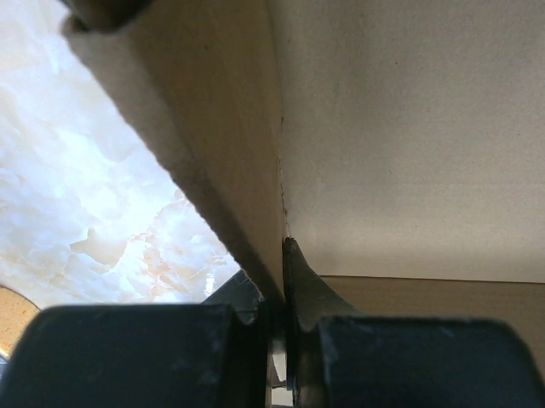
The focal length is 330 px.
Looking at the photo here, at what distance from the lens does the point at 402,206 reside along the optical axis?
6.40 inches

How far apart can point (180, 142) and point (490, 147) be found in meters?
0.14

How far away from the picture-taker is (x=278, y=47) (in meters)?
0.12

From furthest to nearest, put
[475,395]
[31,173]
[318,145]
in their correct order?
[31,173] → [318,145] → [475,395]

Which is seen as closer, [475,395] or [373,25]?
[475,395]

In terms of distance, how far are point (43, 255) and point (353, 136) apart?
0.718 ft

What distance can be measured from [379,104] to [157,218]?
13.2 cm

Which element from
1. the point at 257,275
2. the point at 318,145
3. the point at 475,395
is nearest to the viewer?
the point at 475,395

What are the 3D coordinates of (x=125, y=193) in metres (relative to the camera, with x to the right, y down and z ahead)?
(-0.082, -0.006, 0.179)

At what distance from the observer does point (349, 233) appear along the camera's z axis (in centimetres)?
17.8

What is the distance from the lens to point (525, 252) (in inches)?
6.73

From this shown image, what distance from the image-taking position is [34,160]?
173mm

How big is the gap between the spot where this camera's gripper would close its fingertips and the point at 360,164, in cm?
5.2

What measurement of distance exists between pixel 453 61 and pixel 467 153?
41mm

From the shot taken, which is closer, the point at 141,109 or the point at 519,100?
the point at 141,109

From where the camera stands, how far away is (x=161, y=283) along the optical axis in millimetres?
227

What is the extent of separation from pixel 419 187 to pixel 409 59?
5.9 cm

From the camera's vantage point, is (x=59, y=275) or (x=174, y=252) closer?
(x=174, y=252)

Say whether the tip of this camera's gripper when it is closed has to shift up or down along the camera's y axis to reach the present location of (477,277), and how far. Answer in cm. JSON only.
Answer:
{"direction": "down", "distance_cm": 2.2}

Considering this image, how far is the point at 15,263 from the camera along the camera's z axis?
0.770 ft

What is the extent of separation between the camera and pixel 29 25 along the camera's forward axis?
13.0cm

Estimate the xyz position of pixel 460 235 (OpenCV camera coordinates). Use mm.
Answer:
(94, 16, 170)

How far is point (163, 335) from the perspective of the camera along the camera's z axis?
32 mm

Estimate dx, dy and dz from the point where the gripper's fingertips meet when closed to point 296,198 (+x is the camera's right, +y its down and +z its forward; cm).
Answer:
(0.9, -2.2, 1.7)

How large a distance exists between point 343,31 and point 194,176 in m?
0.10

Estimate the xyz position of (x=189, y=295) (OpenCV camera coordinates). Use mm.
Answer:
(-61, 63, 232)

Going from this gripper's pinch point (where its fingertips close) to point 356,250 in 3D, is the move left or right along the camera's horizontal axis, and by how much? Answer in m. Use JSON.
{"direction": "right", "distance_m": 0.043}
